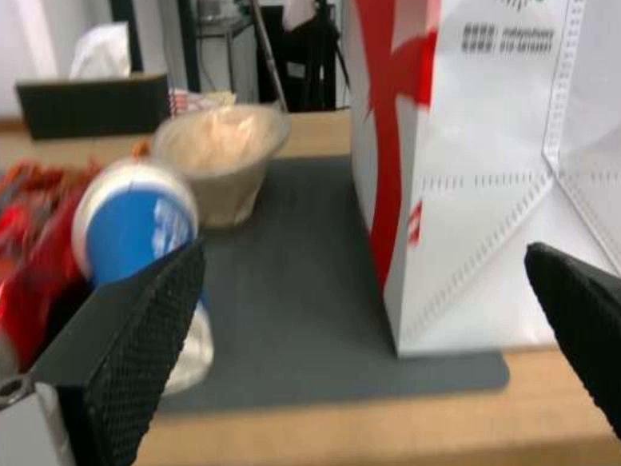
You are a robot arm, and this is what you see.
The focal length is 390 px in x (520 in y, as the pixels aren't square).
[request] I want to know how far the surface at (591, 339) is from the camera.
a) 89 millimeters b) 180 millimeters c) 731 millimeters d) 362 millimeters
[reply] a
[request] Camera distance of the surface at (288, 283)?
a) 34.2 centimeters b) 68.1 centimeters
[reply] a
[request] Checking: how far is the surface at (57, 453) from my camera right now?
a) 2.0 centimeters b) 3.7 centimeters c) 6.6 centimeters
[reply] c
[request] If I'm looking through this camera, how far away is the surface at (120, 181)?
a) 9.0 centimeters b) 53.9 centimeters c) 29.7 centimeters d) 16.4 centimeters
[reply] c
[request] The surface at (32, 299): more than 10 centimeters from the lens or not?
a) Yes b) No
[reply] a
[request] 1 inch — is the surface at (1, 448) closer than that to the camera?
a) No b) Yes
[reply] a
